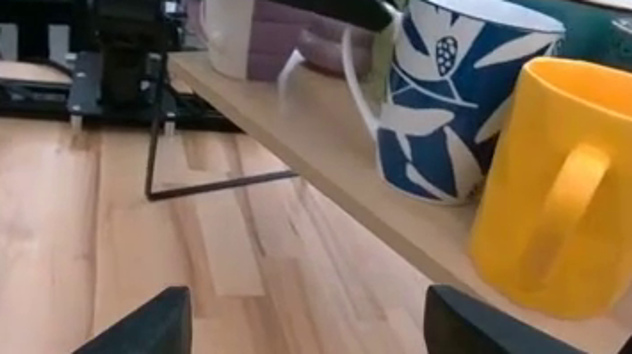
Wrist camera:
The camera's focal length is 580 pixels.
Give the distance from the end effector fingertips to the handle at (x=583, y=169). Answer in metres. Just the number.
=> 0.151
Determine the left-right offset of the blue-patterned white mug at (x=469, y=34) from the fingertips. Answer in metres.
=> right: 0.092
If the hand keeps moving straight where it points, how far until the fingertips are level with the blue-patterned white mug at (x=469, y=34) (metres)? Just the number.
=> 0.199
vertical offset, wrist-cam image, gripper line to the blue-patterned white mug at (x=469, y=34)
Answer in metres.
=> up: 0.036
